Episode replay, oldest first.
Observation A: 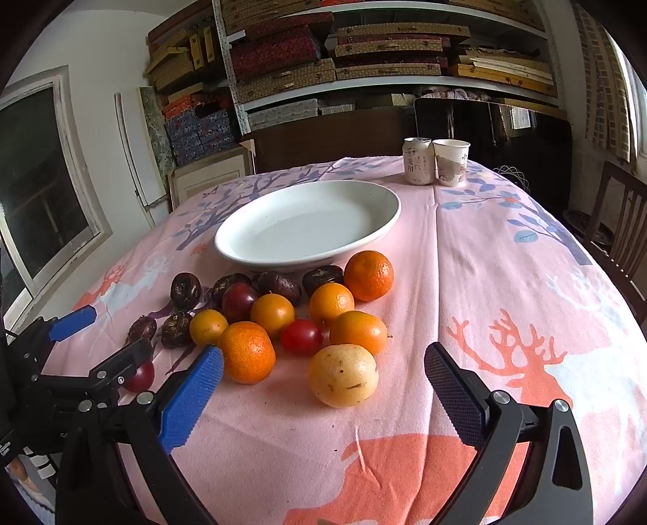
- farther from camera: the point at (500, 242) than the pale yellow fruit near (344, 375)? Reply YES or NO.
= YES
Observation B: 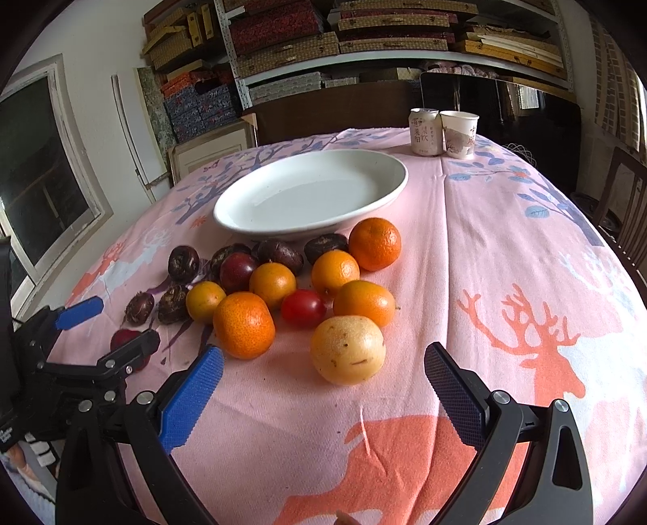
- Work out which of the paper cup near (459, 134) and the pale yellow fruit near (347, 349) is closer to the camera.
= pale yellow fruit
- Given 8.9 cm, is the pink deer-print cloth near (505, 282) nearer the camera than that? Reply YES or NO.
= NO
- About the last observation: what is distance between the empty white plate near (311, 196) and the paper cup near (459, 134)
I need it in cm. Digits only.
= 28.6
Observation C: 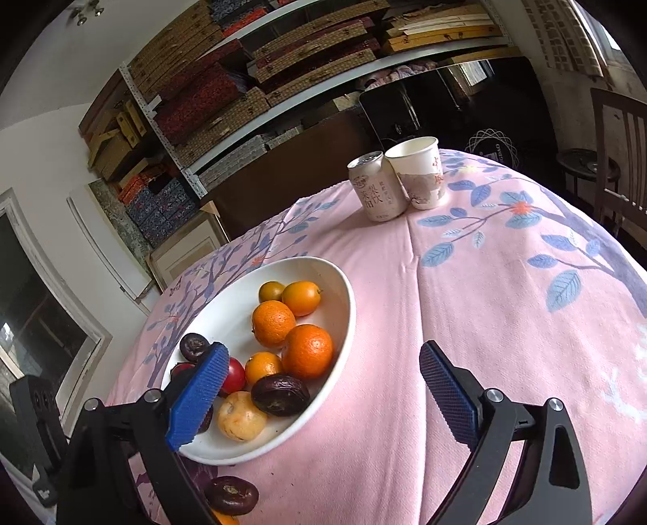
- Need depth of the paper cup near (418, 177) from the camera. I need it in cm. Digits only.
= 27.5
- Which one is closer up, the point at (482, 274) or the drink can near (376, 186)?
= point at (482, 274)
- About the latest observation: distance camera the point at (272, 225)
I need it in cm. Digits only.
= 53.2
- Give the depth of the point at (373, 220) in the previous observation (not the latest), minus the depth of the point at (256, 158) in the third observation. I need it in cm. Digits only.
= -89.3
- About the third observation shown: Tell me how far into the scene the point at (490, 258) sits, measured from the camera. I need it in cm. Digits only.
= 18.8
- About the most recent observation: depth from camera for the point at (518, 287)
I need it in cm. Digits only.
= 15.2
